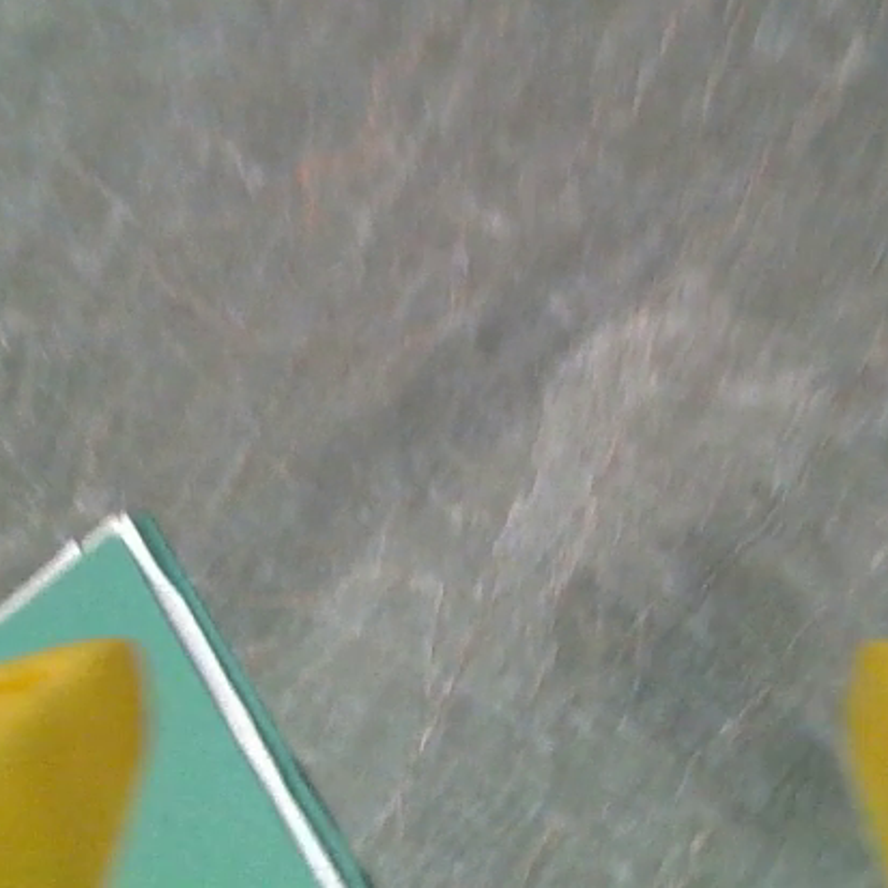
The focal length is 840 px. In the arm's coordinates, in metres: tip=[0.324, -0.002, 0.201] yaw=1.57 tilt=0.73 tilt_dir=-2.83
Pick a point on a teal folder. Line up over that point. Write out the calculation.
Teal folder: pixel (231, 813)
Spot straight below the gripper: (651, 605)
Offset right in the picture ≈ -0.143 m
Offset up in the picture ≈ -0.070 m
Picture right, in the arm's axes = (cos(yaw), sin(yaw)) = (cos(1.57), sin(1.57)) = (0.001, 1.000)
Picture up, in the arm's axes = (-sin(yaw), cos(yaw)) = (-1.000, 0.001)
Move = offset right × picture right + offset up × picture up = -0.143 × (0.001, 1.000) + (-0.070) × (-1.000, 0.001) = (0.070, -0.143) m
Goal = tip + move = (0.324, -0.002) + (0.070, -0.143) = (0.394, -0.145) m
Distance to move = √(0.070² + (-0.143)²) = 0.159 m
Lined up before the move (within 0.02 m)? 0.159 ≥ 0.02, so no
